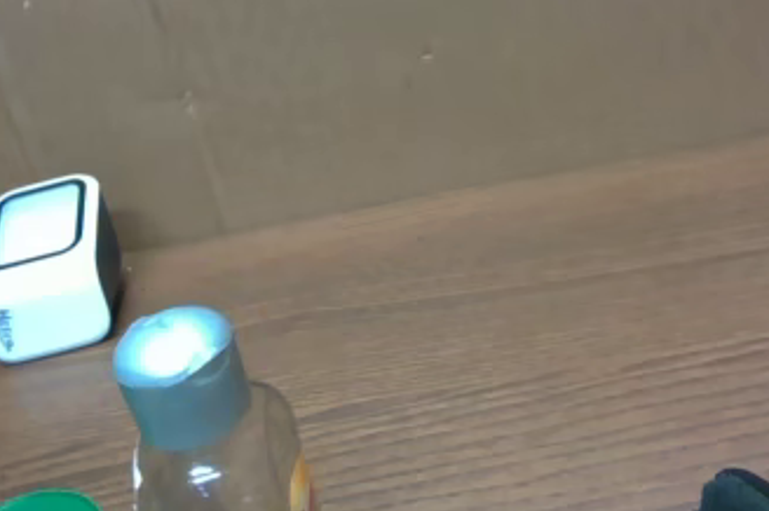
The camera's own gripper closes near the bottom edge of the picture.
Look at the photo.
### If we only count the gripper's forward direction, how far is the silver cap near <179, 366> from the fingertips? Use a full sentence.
Measured along the approach axis, the fingertips are short of the silver cap near <179, 366> by 8.0 cm.

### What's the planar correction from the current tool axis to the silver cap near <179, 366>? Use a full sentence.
The sideways and vertical offset from the gripper's axis to the silver cap near <179, 366> is 3.8 cm to the left and 3.5 cm down.

